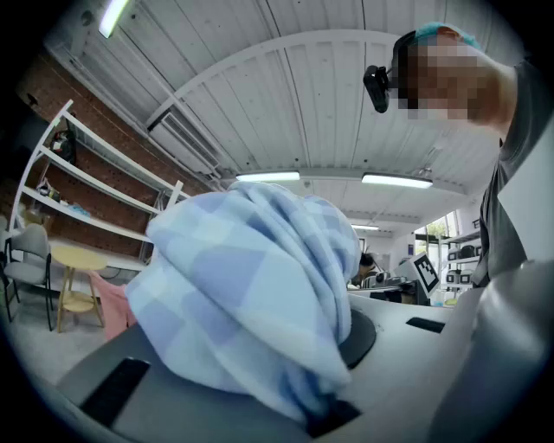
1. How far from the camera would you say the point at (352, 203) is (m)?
Somewhere near 3.23 metres.
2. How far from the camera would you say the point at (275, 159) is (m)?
Somewhere near 2.29 metres.
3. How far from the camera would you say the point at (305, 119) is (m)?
Somewhere near 1.43 metres.
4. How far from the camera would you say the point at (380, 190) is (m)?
Somewhere near 2.41 metres.
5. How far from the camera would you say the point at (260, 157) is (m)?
Somewhere near 2.28 metres.
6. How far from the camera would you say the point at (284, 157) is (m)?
Somewhere near 2.19 metres.
